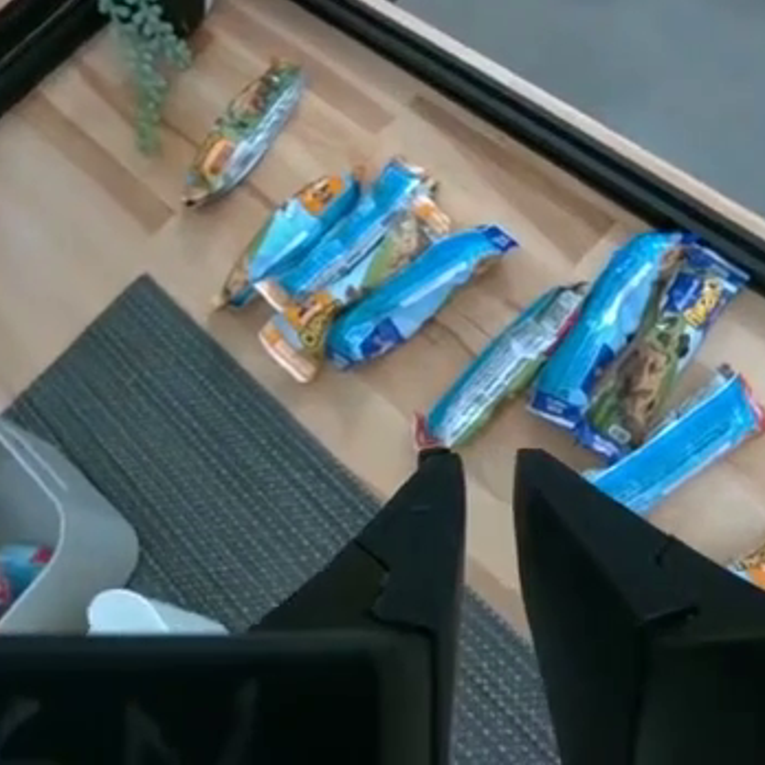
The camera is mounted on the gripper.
The gripper's remaining advance to be level with the blue bars located at 425,295 is thirty-one centimetres.
